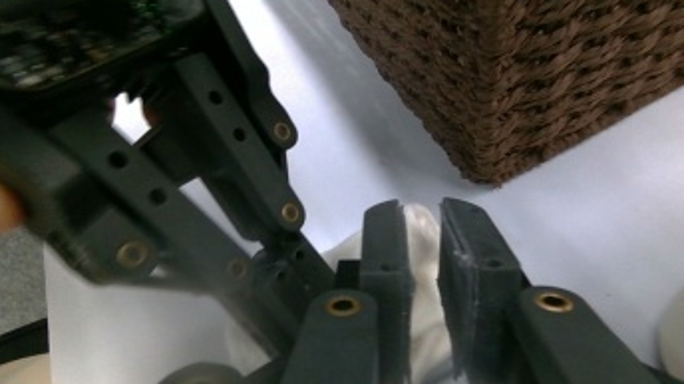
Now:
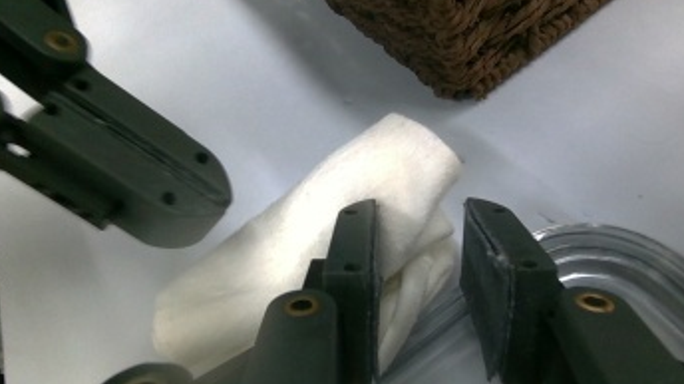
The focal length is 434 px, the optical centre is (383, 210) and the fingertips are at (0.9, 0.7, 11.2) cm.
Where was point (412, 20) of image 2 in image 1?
[456, 118]
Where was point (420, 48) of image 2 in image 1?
[457, 139]
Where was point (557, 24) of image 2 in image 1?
[567, 139]
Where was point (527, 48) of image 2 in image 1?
[541, 154]
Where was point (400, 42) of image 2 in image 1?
[440, 129]
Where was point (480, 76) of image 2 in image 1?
[501, 172]
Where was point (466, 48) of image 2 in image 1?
[496, 153]
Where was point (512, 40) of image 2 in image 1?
[530, 148]
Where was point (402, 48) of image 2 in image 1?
[441, 133]
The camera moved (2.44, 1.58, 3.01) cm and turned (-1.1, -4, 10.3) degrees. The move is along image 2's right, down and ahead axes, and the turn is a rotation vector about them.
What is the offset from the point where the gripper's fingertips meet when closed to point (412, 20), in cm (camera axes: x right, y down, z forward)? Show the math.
In image 1: (456, 118)
Lens distortion: small
With the camera's turn undone = (456, 118) rotated by (1.1, 4, -10.3) degrees = (469, 93)
Parallax in y = 93 - 20 = 73 px
Pixels from centre = 93 - 210 = -117 px
Depth = (focal length * move down - pixels from centre * move ahead) / parallax = (434 * 1.58 - (-117) * 3.01) / 73 = (685.72 - (-352.17)) / 73 = 1037.89 / 73 = 14.2 cm
Right of the camera = (x - centre x) * depth / focal length = (412 - 383) * 14.2 / 434 = 0.9 cm
Down from the camera = (y - centre y) * depth / focal length = (20 - 210) * 14.2 / 434 = -6.2 cm
From the fingertips = (right, down, depth) - fingertips = (0.9, -6.2, 14.2) - (0.9, 0.7, 11.2) = (0.0, -6.9, 3.0) cm
Between the fingers? no
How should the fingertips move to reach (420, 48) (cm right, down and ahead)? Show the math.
In image 1: (457, 139)
Lens distortion: small
With the camera's turn undone = (457, 139) rotated by (1.1, 4, -10.3) degrees = (474, 114)
Parallax in y = 114 - 48 = 66 px
Pixels from centre = 114 - 210 = -96 px
Depth = (focal length * move down - pixels from centre * move ahead) / parallax = (434 * 1.58 - (-96) * 3.01) / 66 = (685.72 - (-288.96)) / 66 = 974.68 / 66 = 14.8 cm
Right of the camera = (x - centre x) * depth / focal length = (420 - 383) * 14.8 / 434 = 1.3 cm
Down from the camera = (y - centre y) * depth / focal length = (48 - 210) * 14.8 / 434 = -5.5 cm
From the fingertips = (right, down, depth) - fingertips = (1.3, -5.5, 14.8) - (0.9, 0.7, 11.2) = (0.4, -6.2, 3.6) cm
Between the fingers? no
